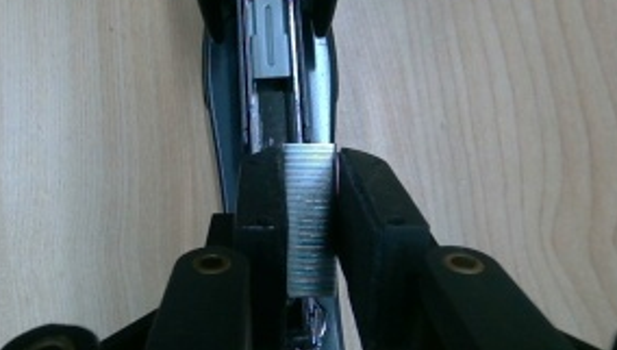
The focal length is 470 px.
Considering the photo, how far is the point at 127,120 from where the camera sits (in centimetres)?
18.7

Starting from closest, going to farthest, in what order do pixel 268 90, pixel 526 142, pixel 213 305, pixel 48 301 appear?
pixel 213 305 < pixel 268 90 < pixel 48 301 < pixel 526 142

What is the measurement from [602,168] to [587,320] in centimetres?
6.0

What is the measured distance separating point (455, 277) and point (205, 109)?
0.141 meters

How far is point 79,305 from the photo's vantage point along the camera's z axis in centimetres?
17.9

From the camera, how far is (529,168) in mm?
197

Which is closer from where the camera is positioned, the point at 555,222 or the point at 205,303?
the point at 205,303

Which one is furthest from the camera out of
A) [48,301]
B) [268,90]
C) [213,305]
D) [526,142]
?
[526,142]

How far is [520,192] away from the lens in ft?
0.642

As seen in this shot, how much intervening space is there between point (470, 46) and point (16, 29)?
0.192 m

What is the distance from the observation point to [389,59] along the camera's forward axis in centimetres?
19.8

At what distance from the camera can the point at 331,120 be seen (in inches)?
7.07

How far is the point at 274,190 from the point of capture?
0.088 meters

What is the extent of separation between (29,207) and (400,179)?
0.150 meters

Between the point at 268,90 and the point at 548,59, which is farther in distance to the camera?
the point at 548,59

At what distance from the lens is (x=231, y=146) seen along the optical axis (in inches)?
6.79

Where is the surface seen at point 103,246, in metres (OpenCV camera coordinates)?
(-0.081, 0.028, 0.181)

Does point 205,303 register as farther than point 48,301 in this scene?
No

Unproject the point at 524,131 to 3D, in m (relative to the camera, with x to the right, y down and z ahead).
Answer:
(0.087, -0.018, 0.199)

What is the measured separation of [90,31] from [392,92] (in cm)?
12.9

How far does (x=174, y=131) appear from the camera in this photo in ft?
0.617

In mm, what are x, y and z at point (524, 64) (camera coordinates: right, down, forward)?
(89, -46, 202)

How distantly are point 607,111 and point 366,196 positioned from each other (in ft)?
0.536
